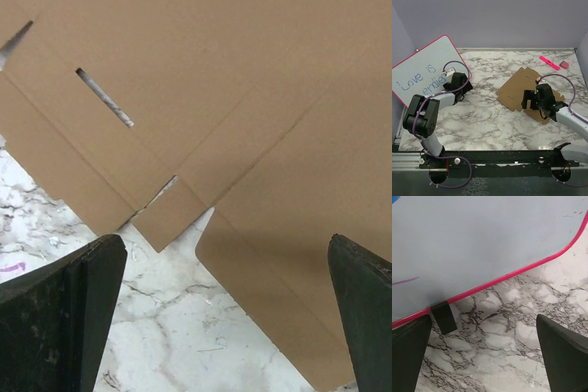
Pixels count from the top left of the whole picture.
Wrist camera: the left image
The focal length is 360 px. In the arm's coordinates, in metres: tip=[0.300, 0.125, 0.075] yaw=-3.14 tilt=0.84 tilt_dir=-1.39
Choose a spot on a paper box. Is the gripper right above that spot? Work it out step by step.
Paper box: pixel (346, 122)
Spot straight below the gripper: (249, 224)
Offset right in the image ≈ 0.055 m
Offset up in the image ≈ 0.058 m
Image right, in the arm's axes = (cos(yaw), sin(yaw)) = (cos(-3.14), sin(-3.14)) = (-1.000, -0.002)
Image up, in the arm's axes = (-sin(yaw), cos(yaw)) = (0.002, -1.000)
Move = offset right * image right + offset up * image up = 0.055 * (-1.000, -0.002) + 0.058 * (0.002, -1.000) = (-0.055, -0.058) m
New position = tip + move = (0.300, 0.125) + (-0.055, -0.058) = (0.245, 0.067) m
Length of the move = sqrt((-0.055)^2 + (-0.058)^2) = 0.080 m
Lined up (within 0.02 m)? 0.080 >= 0.02, so no
